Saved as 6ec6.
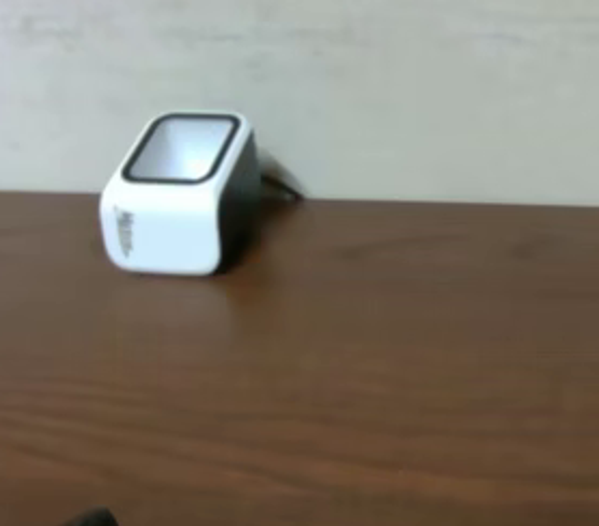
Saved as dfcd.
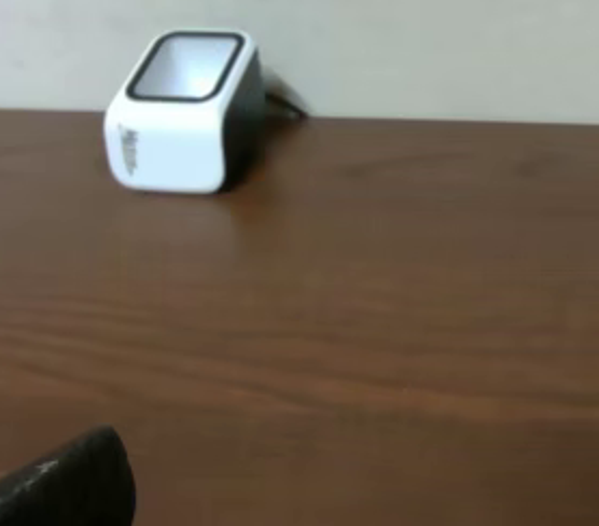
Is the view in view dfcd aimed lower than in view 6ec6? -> yes
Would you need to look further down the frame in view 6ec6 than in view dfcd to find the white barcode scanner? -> yes
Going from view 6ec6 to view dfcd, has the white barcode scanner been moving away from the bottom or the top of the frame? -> the bottom
